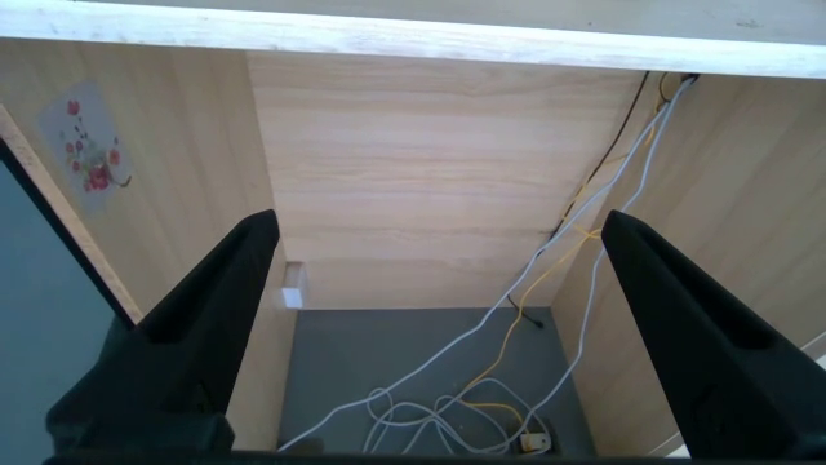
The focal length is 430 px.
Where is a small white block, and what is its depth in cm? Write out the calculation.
Location: (293, 288)
Edge pixels: (294, 262), (294, 308)
Apparent size = 308 − 262 = 46 px
Real size ≈ 11.5 cm
Distance = focal length × real size ÷ apparent size = 430 × 11.5 ÷ 46 = 107.5 cm
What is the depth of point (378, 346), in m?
1.169
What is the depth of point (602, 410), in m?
1.010
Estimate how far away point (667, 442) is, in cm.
78.5
